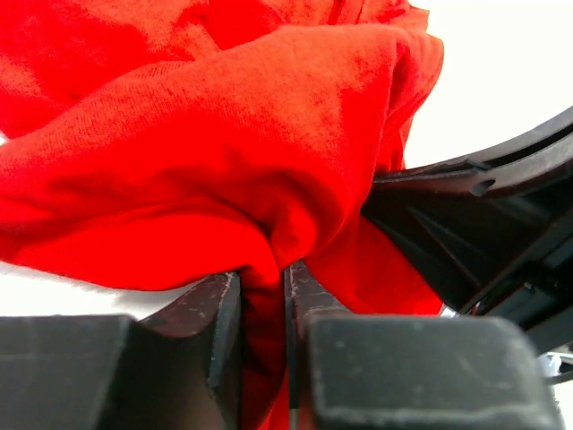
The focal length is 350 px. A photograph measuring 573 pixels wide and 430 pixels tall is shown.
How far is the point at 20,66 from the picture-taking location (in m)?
0.11

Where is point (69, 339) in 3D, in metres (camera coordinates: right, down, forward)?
(-0.020, 0.012, 0.033)

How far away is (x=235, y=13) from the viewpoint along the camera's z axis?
5.35 inches

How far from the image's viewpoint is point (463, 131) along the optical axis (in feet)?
1.06

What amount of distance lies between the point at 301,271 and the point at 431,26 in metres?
0.26

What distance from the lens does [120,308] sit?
12.1 cm

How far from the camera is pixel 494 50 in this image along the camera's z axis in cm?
37.4

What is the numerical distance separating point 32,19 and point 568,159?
159 mm

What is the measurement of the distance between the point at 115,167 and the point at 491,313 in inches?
5.48

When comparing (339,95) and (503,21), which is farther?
(503,21)

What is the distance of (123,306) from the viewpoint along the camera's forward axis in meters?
0.12

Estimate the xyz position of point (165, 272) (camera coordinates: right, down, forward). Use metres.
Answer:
(-0.036, 0.017, 0.110)

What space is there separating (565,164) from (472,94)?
0.942 feet

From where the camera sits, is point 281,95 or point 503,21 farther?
point 503,21

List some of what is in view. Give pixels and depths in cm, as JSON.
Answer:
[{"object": "red cloth", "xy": [251, 153], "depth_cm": 9.8}]

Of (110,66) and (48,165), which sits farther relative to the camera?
(110,66)

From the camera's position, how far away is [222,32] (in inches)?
5.29

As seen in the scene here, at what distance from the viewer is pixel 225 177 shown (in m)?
0.10
